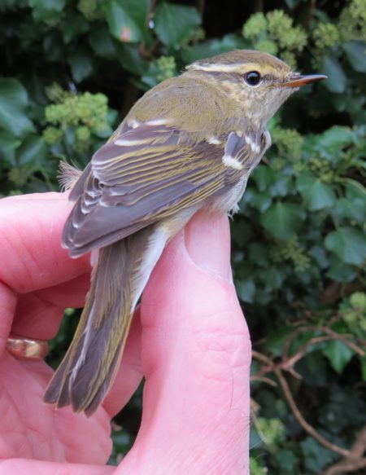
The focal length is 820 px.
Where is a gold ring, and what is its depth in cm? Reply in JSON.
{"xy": [27, 348], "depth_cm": 21.4}
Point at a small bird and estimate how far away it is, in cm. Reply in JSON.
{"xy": [159, 196], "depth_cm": 18.7}
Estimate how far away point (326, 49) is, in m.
0.276
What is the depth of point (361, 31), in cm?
26.7
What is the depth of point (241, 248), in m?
0.281
